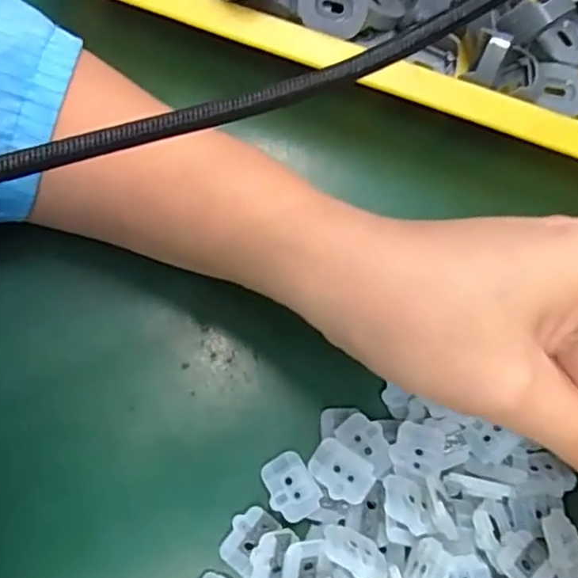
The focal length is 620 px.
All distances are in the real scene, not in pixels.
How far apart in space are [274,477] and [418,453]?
51mm

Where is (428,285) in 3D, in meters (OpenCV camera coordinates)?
(0.037, -0.001, 0.175)

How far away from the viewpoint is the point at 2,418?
22.7cm

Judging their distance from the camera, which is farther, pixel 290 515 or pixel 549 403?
pixel 290 515

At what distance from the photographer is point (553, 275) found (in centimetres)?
17.3

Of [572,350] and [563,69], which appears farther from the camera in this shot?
[563,69]

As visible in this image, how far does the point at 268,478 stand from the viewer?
226 mm

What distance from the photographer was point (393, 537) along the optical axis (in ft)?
0.715

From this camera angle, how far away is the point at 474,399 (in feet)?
0.570

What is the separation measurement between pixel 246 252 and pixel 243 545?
106 millimetres

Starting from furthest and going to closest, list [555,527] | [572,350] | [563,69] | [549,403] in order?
[563,69] → [555,527] → [572,350] → [549,403]

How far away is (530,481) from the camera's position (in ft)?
0.764

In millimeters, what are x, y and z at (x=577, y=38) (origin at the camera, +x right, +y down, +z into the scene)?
(123, -109, 282)

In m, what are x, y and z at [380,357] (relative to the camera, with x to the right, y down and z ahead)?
(0.025, 0.019, 0.180)

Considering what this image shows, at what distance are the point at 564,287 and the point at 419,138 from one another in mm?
127

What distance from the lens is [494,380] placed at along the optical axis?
0.560 feet

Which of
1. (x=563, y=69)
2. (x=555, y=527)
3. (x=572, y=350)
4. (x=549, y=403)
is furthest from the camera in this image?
(x=563, y=69)

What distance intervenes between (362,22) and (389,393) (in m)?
0.147

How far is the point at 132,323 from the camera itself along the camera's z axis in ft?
0.796

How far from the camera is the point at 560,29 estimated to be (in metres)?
0.283

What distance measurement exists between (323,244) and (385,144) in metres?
0.119

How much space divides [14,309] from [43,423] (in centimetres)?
4.6
